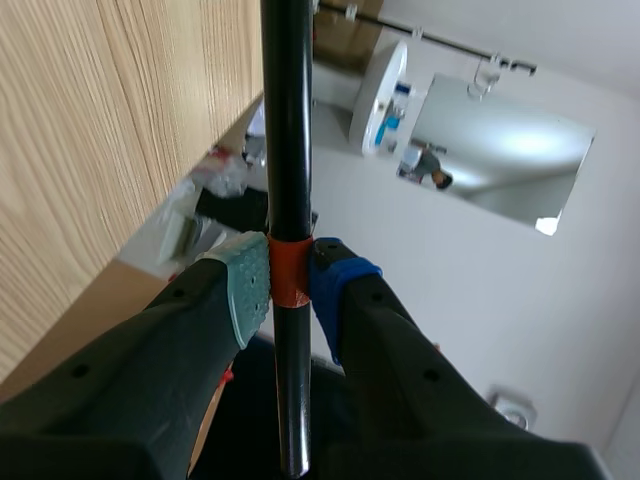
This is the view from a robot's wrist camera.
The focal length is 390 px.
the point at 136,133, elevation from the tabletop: 0.000 m
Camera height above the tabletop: 0.163 m
